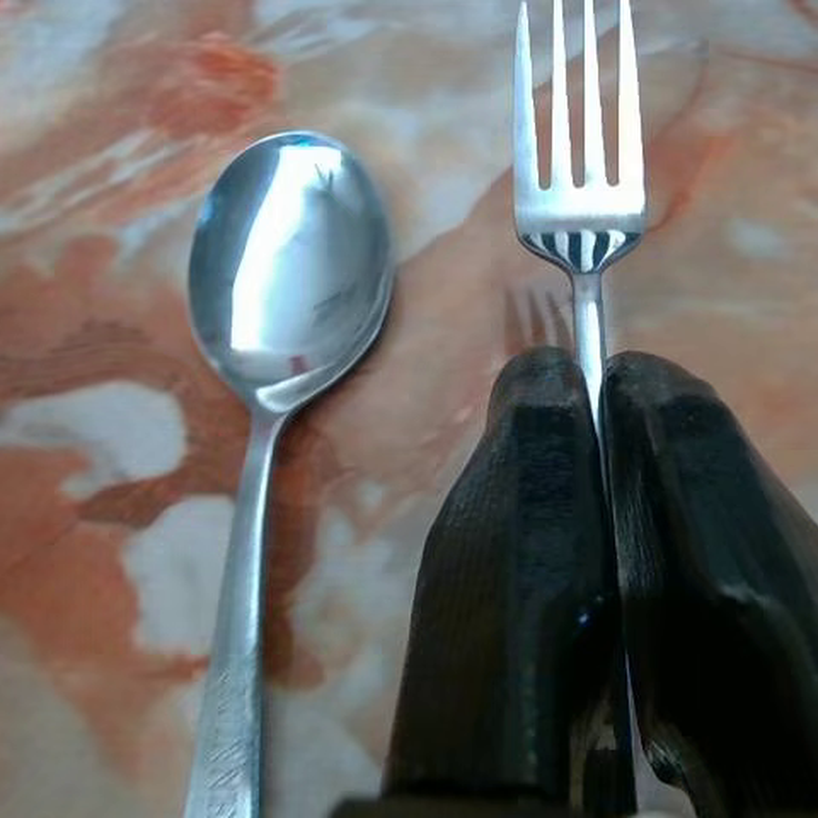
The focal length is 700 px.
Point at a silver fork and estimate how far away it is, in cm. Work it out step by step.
Location: (583, 229)
Edge pixels: (515, 218), (645, 218)
Size in pixels = 645 − 515 = 130 px
Real size ≈ 2.6 cm
Depth = focal length × real size ÷ size in pixels = 700 × 2.6 ÷ 130 = 14.0 cm
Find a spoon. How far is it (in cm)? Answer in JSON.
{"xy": [292, 263], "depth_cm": 12.6}
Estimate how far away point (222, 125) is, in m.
0.180
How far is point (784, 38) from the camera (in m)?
0.197
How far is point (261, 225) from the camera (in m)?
0.131
